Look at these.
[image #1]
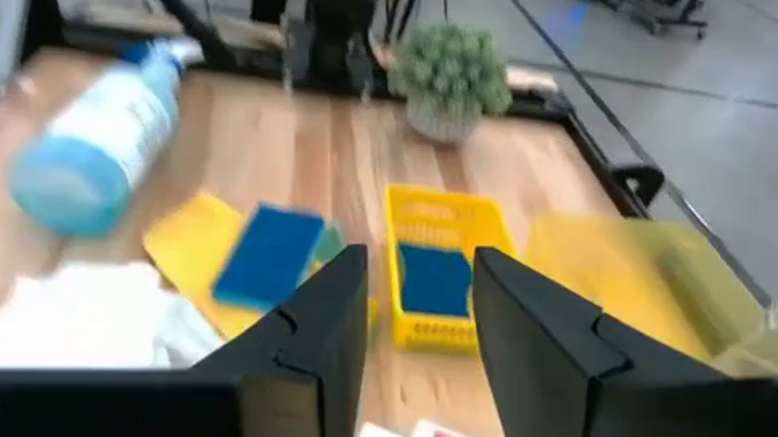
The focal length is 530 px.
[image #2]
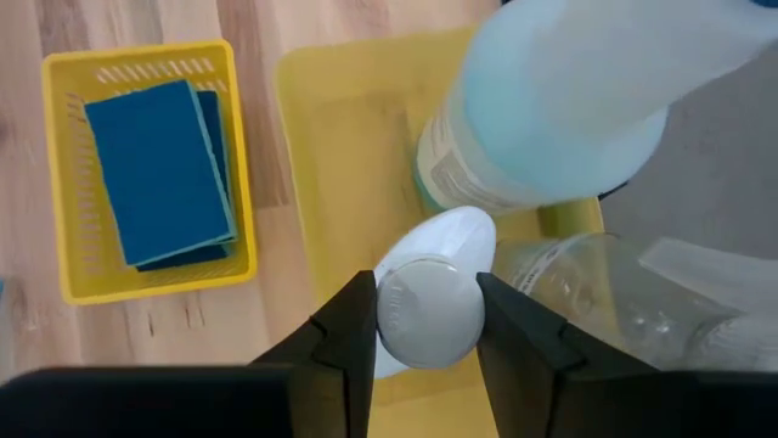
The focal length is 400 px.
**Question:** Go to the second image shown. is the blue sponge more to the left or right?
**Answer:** left

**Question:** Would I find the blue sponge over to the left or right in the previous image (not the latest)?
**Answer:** left

